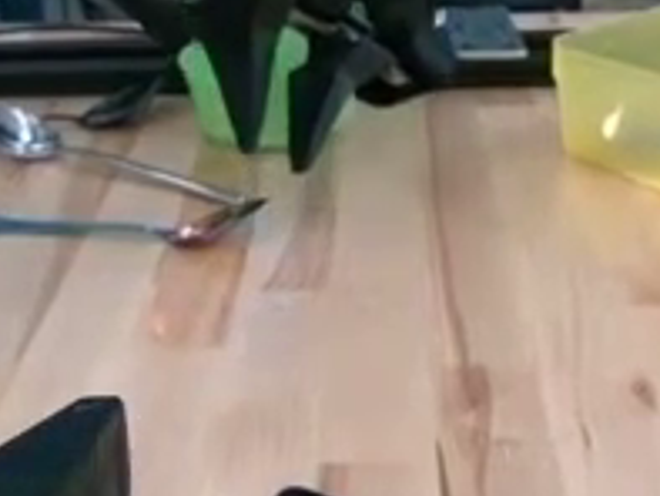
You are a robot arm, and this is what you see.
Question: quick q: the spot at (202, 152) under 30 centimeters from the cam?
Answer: No.

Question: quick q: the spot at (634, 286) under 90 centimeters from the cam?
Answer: Yes.

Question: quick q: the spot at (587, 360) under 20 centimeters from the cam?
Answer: No.

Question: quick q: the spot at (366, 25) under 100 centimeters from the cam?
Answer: Yes.

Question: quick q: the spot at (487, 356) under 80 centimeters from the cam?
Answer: Yes.

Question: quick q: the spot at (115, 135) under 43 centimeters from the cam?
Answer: No.

